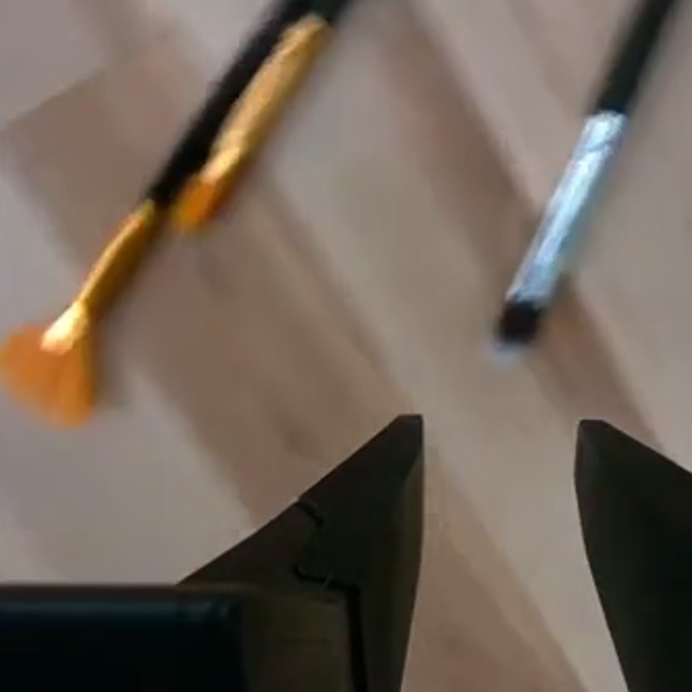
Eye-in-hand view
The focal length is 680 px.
Q: you need to point at the silver ferrule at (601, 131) - up or down in your camera picture?
A: up
Q: Work out how far left or right the thin brush at (44, 366) is from the claw.
A: left: 9.3 cm
Q: In gripper-forward terms, how far away is the thin brush at (44, 366) from the tips?
A: 3.3 cm
Q: find the forward offset of the silver ferrule from the fingertips along the gripper's axis
A: 5.4 cm
Q: Is the silver ferrule on the gripper's right or left side?
A: right
